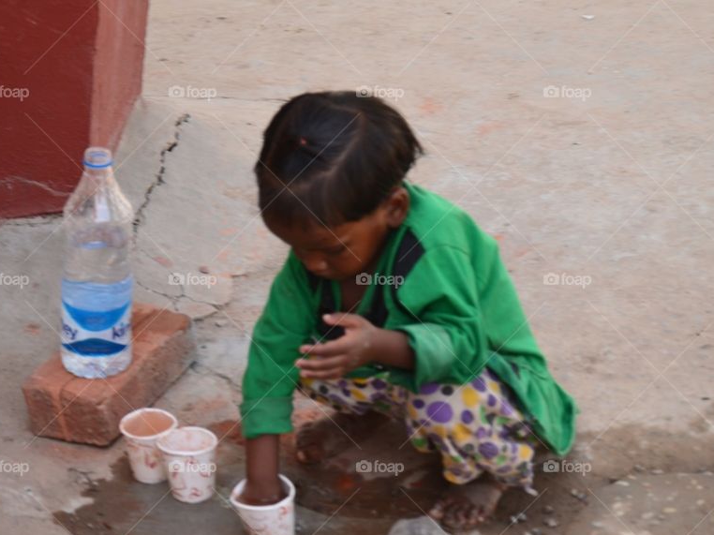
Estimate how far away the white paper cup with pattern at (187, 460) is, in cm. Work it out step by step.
Edge pixels: (187, 426), (187, 503)
Actual size ≈ 20.5 cm
Size in pixels = 503 − 426 = 77 px
Focal length ≈ 1110 px
Distance from the camera = focal length × actual size ÷ size in pixels = 1110 × 20.5 ÷ 77 = 295.5 cm
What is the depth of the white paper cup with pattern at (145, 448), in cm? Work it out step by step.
Edge pixels: (148, 407), (148, 484)
Actual size ≈ 20.9 cm
Size in pixels = 484 − 407 = 77 px
Distance from the camera = focal length × actual size ÷ size in pixels = 1110 × 20.9 ÷ 77 = 301.3 cm
